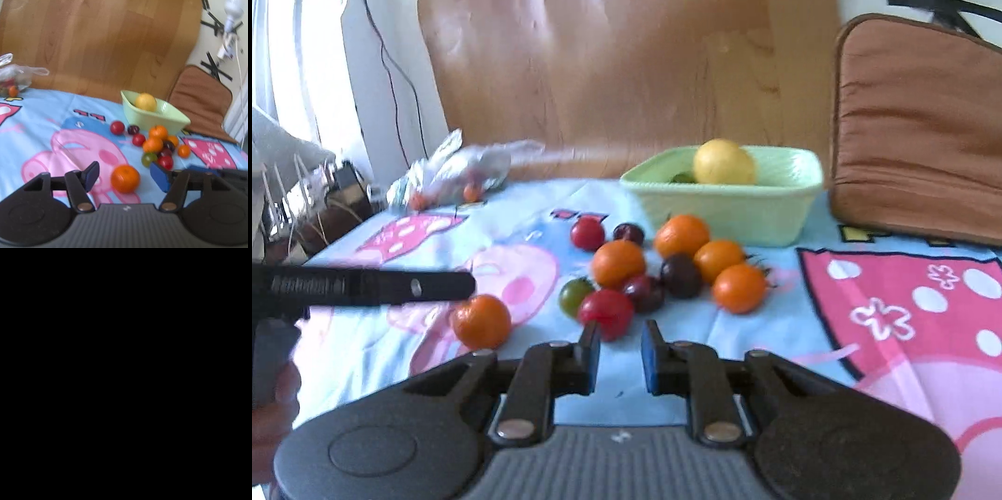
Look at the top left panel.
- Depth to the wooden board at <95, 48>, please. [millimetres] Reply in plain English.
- It's roughly 411 mm from the lens.
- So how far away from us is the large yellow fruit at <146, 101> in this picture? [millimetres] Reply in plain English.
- 389 mm from the camera.
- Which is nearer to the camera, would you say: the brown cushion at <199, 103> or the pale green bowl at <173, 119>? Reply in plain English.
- It's the pale green bowl.
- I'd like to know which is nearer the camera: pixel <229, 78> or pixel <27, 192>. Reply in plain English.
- Pixel <27, 192> is closer to the camera.
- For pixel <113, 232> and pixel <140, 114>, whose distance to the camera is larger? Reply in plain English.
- Pixel <140, 114>, I'd say.
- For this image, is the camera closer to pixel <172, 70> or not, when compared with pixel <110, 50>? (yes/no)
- no
